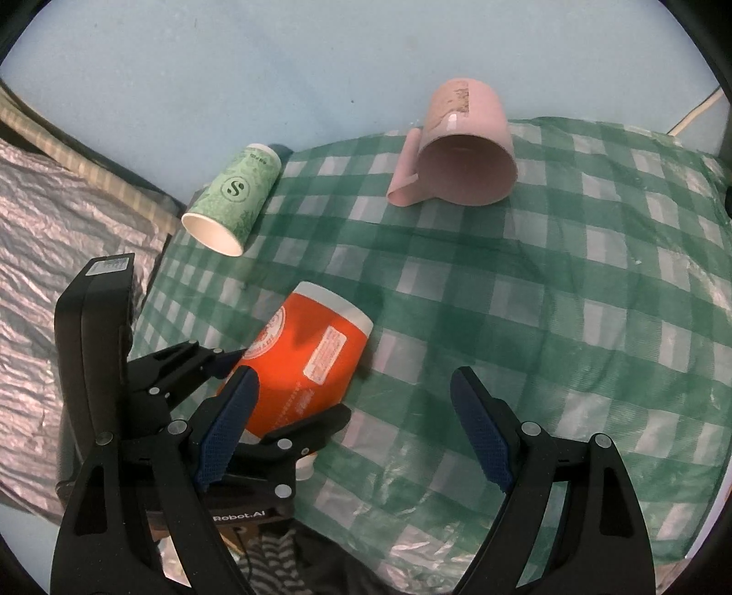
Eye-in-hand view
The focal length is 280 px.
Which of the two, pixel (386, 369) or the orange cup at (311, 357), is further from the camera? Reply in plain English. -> Pixel (386, 369).
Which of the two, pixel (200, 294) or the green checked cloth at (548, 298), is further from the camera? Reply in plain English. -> Pixel (200, 294).
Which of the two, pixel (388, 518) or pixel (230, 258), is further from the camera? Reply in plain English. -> Pixel (230, 258).
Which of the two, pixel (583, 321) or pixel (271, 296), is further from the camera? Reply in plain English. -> Pixel (271, 296).
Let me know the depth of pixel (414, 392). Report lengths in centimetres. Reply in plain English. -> It's about 17.6cm away.
